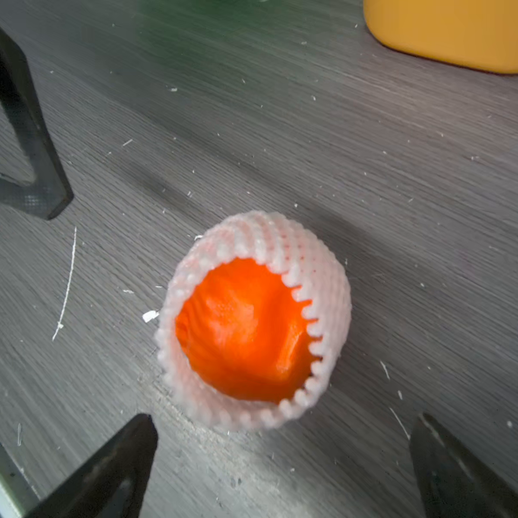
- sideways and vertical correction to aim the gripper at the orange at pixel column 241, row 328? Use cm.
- left 1.7 centimetres, up 2.0 centimetres
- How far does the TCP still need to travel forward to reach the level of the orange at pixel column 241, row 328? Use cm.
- about 2.3 centimetres
